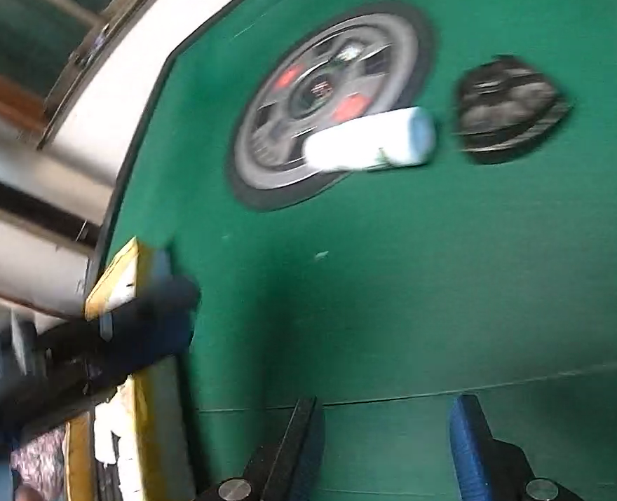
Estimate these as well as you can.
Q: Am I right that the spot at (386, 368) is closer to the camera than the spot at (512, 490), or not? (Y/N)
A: N.
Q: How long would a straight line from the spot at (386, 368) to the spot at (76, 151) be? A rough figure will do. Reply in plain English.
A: The distance from the spot at (386, 368) to the spot at (76, 151) is 83 inches.
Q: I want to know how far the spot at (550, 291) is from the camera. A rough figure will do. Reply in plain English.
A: The depth at the spot at (550, 291) is 6 inches.
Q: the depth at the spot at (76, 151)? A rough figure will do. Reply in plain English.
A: As far as I can tell, the spot at (76, 151) is 73 inches from the camera.
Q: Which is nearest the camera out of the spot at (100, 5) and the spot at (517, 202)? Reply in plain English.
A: Between the spot at (100, 5) and the spot at (517, 202), the one that comes first in depth is the spot at (517, 202).
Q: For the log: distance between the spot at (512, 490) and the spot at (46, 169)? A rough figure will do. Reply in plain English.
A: The actual distance between the spot at (512, 490) and the spot at (46, 169) is close to 80 inches.
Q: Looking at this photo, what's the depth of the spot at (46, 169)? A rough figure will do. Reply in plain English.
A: Along the camera's viewing axis, the spot at (46, 169) is 65 inches out.
